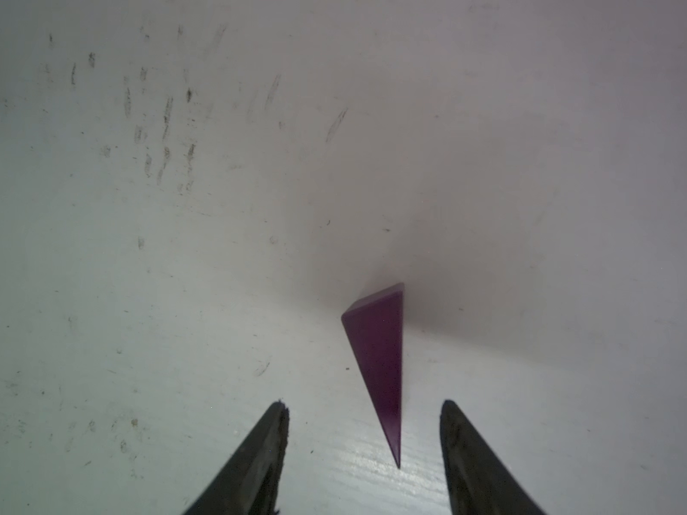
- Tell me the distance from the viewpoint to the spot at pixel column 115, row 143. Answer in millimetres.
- Roughly 166 mm.
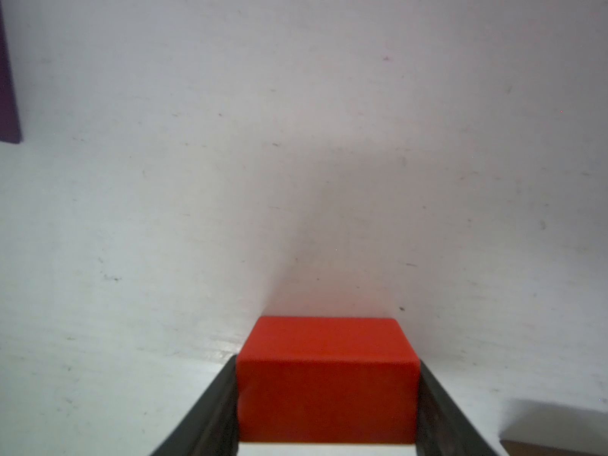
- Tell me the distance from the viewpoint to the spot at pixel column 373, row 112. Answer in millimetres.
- Roughly 100 mm.
